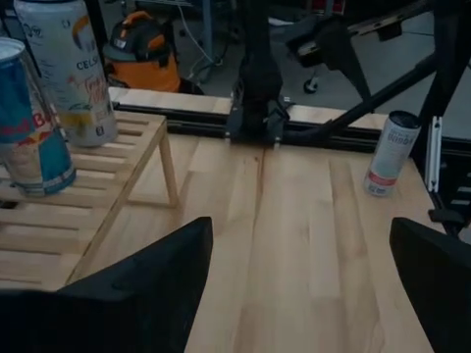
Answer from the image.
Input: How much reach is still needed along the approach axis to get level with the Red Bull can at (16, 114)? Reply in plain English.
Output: Moving straight along its axis, the tool tip reaches the level of the Red Bull can at (16, 114) after 0.159 metres.
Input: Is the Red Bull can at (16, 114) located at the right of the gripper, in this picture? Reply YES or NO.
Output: NO
